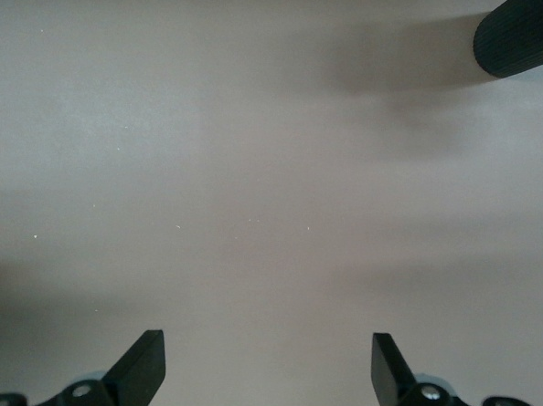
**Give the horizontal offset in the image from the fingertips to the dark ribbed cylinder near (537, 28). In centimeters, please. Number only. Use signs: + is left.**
-28

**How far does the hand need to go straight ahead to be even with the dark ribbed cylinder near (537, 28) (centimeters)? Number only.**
25

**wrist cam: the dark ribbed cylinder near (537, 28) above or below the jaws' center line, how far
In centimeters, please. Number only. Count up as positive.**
24

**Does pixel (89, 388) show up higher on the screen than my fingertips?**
no

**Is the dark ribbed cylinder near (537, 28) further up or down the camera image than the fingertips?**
up

